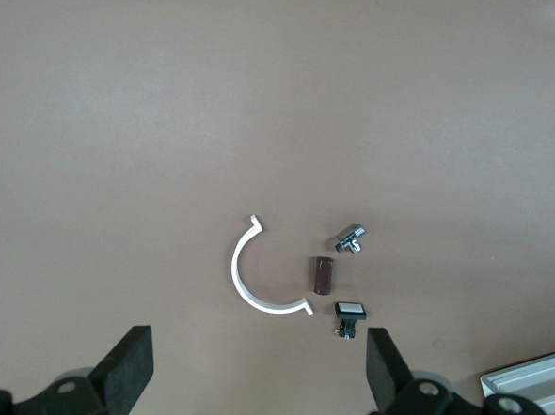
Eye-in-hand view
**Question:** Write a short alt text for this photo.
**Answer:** A few small parts on a plain surface in front of a black gripper.

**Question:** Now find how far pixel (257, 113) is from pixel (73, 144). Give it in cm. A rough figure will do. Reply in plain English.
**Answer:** From pixel (73, 144) to pixel (257, 113) it is 31 centimetres.

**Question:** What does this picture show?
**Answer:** Seen from above, a white curved strip, a dark brown piece and two small metallic fittings lie on a plain beige-grey surface, with black gripper fingers at the bottom and part of a pale object at the lower right.

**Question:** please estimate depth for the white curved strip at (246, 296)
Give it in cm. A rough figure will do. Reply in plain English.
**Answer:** The range from the camera to the white curved strip at (246, 296) is 63 centimetres.

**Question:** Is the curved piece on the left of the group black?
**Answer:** No, it's white.

